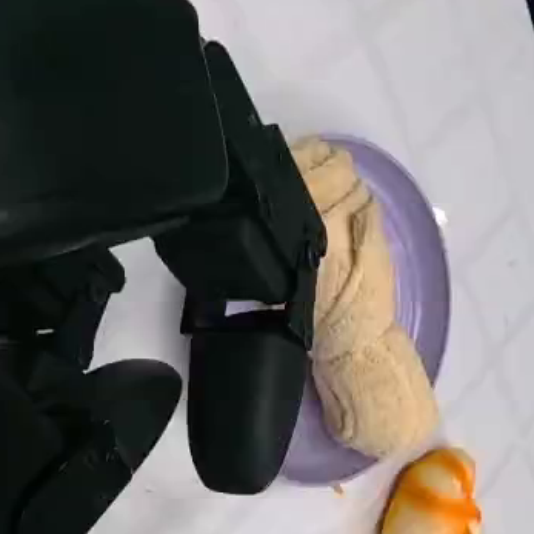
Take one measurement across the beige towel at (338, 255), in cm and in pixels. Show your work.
Physical size ≈ 18.1 cm
Edges: (307, 141), (392, 453)
Size in pixels = sqrt((392 - 307)^2 + (453 - 141)^2) = 323 px
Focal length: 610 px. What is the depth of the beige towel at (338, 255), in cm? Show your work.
Depth = focal length * physical size / size in pixels = 610 * 18.1 / 323 = 34.2 cm
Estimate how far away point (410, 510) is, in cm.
41.1
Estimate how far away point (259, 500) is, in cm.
35.9
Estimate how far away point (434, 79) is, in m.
0.407
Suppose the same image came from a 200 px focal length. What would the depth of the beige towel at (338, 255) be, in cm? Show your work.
Depth = focal length * physical size / size in pixels = 200 * 18.1 / 323 = 11.2 cm
